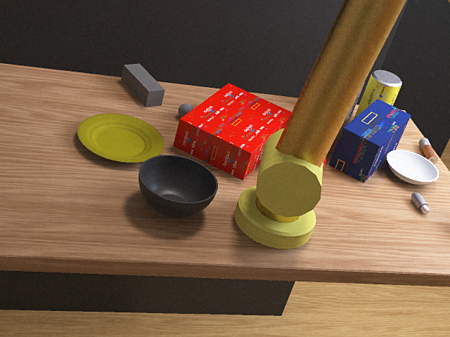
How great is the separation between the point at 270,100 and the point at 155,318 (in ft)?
2.99

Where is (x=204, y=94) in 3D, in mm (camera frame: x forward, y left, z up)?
(1559, 42, 155)

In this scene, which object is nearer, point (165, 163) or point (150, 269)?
point (150, 269)

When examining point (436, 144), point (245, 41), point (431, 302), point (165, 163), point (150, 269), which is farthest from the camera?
point (436, 144)

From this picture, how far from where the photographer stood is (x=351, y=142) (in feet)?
4.60

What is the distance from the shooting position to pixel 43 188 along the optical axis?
3.860ft

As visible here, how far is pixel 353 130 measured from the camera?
55.02 inches

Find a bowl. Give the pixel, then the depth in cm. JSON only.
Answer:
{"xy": [412, 167], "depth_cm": 150.9}

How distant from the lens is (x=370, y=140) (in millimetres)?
1384

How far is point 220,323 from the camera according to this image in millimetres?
2275

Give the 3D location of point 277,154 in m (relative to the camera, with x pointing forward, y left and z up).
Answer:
(1.142, -0.080, 0.022)

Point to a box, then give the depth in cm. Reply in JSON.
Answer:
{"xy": [369, 140], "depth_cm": 138.3}

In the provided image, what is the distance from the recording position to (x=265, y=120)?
55.33 inches

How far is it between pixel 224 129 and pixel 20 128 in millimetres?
357

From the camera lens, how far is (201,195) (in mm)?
1230

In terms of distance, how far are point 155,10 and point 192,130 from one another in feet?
1.47

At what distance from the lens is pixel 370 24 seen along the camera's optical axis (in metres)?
1.00

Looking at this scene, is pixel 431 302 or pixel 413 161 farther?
pixel 431 302

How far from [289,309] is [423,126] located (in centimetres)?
102.1
